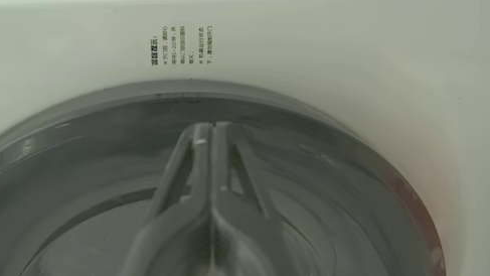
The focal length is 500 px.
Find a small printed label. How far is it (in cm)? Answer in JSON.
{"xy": [180, 45], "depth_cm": 37.7}
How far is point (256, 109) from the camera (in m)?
0.368
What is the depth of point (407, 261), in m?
0.438
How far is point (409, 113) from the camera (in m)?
0.424
